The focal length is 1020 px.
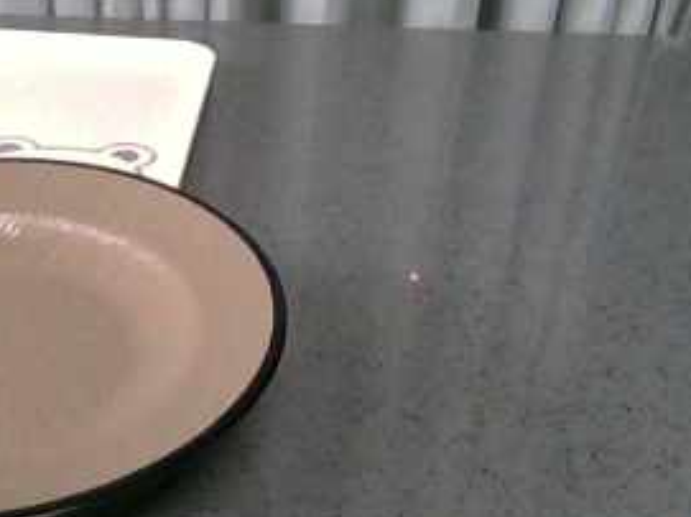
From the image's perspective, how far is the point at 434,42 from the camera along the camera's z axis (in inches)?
31.35

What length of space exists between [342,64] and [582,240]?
0.273 meters

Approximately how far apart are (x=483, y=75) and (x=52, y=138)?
1.039 ft

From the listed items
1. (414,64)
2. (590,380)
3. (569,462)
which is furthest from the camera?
(414,64)

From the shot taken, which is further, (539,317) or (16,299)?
(539,317)

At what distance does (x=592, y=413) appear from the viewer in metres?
0.400

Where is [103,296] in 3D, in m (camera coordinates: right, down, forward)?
(-0.095, 0.015, 0.391)

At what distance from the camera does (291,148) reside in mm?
595

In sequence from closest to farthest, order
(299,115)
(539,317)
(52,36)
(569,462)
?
(569,462) < (539,317) < (299,115) < (52,36)

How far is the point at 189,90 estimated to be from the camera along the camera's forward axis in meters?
0.645

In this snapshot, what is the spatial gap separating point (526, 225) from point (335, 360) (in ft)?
0.540

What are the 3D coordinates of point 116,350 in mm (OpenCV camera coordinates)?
(-84, 34, 366)

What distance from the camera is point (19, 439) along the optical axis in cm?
32.5

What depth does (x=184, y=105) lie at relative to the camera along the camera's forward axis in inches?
24.59

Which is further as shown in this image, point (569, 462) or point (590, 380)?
point (590, 380)

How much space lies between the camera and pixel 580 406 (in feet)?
1.326

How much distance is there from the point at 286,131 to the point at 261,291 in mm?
272

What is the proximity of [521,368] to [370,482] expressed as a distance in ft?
0.325

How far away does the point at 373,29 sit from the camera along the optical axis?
2.664 ft

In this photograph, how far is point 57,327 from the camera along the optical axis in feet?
1.242

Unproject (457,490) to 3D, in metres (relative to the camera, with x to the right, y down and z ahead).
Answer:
(0.037, 0.079, 0.353)

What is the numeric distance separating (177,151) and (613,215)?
0.233 metres

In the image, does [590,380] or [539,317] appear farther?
[539,317]
